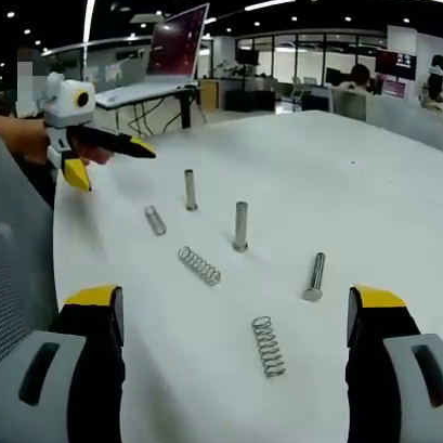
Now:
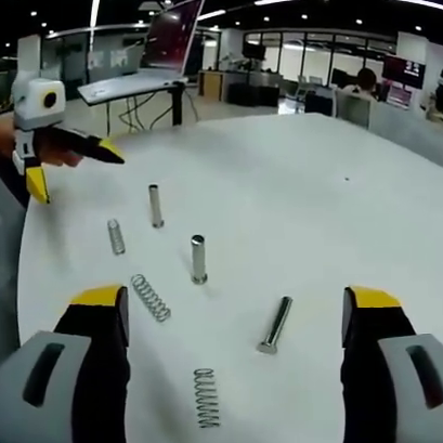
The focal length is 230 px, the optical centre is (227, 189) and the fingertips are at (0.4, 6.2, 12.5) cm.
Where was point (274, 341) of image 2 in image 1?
[318, 286]
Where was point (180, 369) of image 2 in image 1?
[236, 323]
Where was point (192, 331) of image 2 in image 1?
[242, 289]
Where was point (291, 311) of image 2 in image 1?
[325, 264]
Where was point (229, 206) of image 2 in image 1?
[253, 189]
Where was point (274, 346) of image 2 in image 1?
[319, 290]
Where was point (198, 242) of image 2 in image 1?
[242, 207]
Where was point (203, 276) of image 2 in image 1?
[244, 244]
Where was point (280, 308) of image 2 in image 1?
[316, 263]
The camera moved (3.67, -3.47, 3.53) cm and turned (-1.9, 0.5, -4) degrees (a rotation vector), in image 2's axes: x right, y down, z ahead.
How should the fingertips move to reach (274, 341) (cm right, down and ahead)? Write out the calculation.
Match in image 1: (318, 286)
Lens distortion: too large to triangulate
Depth: about 15.6 cm
Right of the camera: about 3.8 cm
Down from the camera: about 12.5 cm
From the fingertips = (right, down, depth) - fingertips = (3.8, 12.5, 15.6) - (0.4, 6.2, 12.5) = (3.4, 6.3, 3.1) cm
If I closed now, would that point be between the fingertips? no
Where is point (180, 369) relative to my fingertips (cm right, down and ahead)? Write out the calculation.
Match in image 1: (236, 323)
Lens distortion: too large to triangulate
Depth: about 13.7 cm
Right of the camera: about -3.7 cm
Down from the camera: about 14.2 cm
From the fingertips = (right, down, depth) - fingertips = (-3.7, 14.2, 13.7) - (0.4, 6.2, 12.5) = (-4.1, 8.0, 1.2) cm
If I closed now, would that point be between the fingertips? no
